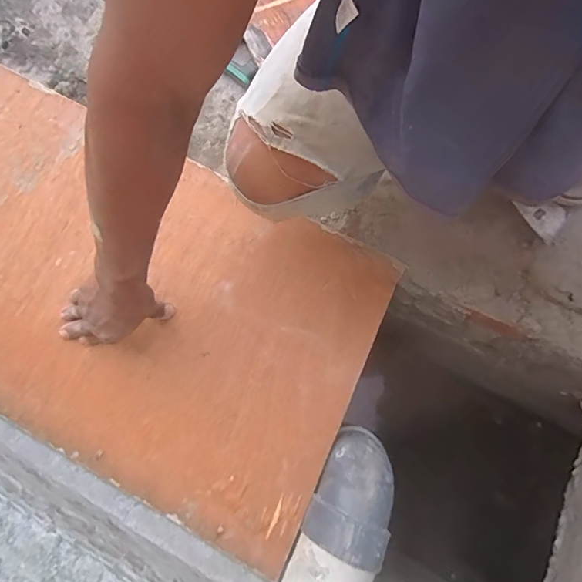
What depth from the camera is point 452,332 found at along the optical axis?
0.735 metres

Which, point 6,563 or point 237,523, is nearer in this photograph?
point 6,563

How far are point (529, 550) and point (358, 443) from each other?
686 millimetres

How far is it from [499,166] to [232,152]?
24.7cm

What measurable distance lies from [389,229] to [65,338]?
46.2cm

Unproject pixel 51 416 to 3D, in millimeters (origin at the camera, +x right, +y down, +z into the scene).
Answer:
(-298, 152, 554)

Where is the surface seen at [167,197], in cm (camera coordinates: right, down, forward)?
(-11.2, -8.5, 38.5)

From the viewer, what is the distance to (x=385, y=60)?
267mm

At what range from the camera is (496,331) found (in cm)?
66.8

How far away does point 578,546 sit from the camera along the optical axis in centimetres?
66.8

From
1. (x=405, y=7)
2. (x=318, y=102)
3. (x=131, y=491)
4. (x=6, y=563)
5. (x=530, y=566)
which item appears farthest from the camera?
(x=530, y=566)

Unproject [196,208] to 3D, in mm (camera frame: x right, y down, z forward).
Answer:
(-137, -121, 617)

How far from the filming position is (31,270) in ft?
1.908

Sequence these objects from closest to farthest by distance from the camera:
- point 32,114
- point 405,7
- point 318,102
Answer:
1. point 405,7
2. point 318,102
3. point 32,114

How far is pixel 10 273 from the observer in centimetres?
58.0

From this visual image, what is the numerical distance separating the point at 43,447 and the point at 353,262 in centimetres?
46.2

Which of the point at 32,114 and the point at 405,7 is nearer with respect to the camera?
the point at 405,7

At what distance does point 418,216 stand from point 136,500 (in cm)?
51.9

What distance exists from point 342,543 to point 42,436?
14.71 inches

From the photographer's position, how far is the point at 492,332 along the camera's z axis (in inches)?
27.32

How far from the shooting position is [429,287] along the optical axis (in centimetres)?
64.1

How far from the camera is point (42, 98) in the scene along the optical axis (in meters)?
0.620

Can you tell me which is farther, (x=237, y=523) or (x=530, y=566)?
(x=530, y=566)
